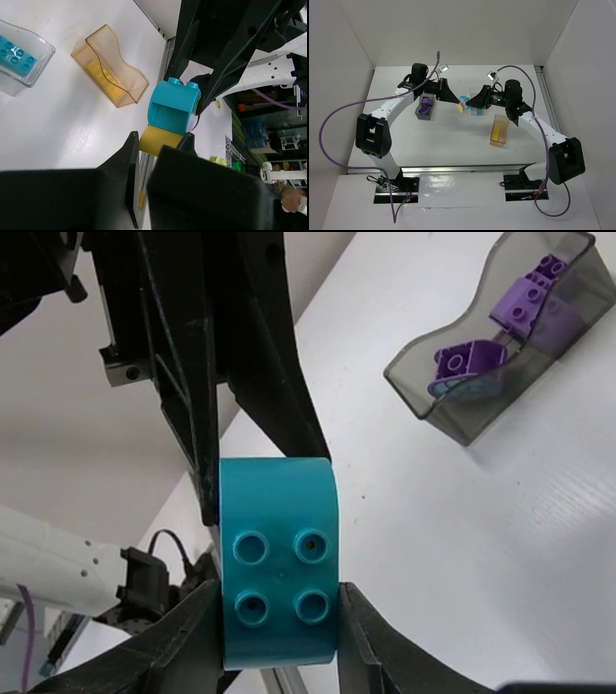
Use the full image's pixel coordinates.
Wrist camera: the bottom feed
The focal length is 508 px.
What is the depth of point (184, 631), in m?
0.102
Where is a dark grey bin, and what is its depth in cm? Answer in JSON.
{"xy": [443, 402], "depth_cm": 38.2}
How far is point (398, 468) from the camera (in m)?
0.481
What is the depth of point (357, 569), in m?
0.479
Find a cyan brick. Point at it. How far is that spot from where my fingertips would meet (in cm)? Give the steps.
Where the fingertips would meet: pixel (280, 592), depth ≈ 14.9 cm
Cyan brick: pixel (277, 563), depth ≈ 13.3 cm
Ahead = object depth − fingertip depth = 13.3 − 14.9 = -1.6 cm
Right of the fingertips ≈ 0.0 cm
Down from the fingertips ≈ -1.0 cm
Distance = √(ahead² + right² + down²) = √((-1.6)² + 0.0² + (-1.0)²) = 1.9 cm
